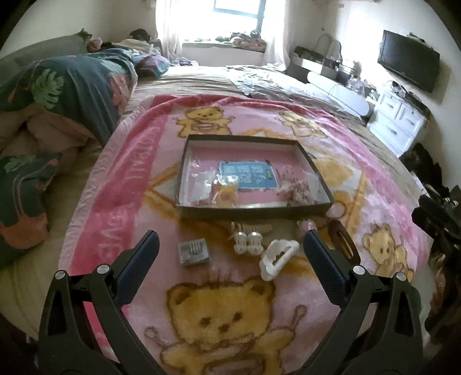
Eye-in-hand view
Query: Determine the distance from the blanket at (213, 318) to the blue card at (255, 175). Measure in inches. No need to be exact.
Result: 12 inches
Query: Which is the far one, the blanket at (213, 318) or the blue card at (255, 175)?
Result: The blue card
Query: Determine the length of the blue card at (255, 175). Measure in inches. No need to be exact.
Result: 5 inches
